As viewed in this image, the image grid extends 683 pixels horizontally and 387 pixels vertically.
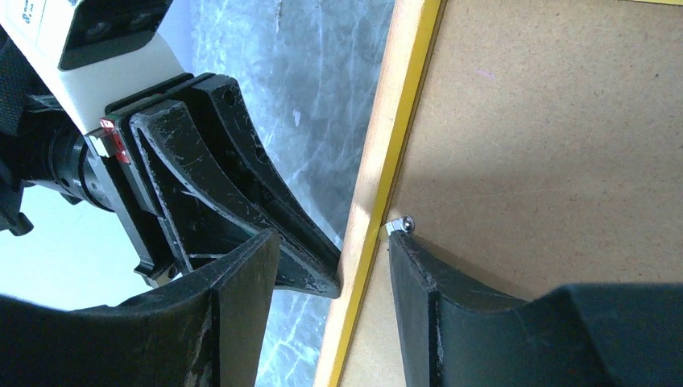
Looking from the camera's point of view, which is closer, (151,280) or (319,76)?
(151,280)

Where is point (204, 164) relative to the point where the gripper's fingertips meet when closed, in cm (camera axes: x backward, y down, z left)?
(-0.9, -3.1, 5.9)

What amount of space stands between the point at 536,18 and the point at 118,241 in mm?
658

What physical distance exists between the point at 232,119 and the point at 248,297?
0.10m

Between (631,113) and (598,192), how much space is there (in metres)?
0.02

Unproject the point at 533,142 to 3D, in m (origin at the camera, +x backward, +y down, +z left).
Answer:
(-0.101, -0.014, -0.054)

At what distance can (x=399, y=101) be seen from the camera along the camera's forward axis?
0.13m

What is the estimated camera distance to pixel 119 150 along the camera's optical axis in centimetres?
14.5

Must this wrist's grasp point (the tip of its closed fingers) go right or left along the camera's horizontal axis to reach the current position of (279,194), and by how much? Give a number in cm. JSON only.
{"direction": "left", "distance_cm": 3.0}

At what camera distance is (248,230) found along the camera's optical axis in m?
0.17

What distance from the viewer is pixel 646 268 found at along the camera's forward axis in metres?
0.08

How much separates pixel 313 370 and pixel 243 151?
194 mm

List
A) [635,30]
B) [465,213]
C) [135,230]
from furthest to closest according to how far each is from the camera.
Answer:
1. [135,230]
2. [465,213]
3. [635,30]

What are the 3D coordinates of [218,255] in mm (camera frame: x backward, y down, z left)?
(-183, 33, 68)

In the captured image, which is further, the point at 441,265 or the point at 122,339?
the point at 441,265

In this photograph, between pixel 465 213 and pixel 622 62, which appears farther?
pixel 465 213

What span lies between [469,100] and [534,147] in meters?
0.03

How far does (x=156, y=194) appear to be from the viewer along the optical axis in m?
0.16

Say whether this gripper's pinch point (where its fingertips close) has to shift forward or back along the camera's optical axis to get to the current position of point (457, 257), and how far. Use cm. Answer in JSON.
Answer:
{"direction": "back", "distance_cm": 2.0}

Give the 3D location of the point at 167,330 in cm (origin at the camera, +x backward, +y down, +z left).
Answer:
(-5.8, 2.3, 3.0)

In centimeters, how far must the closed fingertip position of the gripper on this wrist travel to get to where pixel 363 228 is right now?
1.7

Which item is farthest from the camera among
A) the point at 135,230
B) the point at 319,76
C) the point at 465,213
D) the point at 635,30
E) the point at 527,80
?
the point at 319,76

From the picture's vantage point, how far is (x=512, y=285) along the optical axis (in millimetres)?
113

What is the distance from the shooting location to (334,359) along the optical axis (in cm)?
20.5

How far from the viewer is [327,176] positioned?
0.22m

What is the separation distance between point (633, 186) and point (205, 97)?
0.16m

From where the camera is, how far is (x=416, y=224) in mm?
144
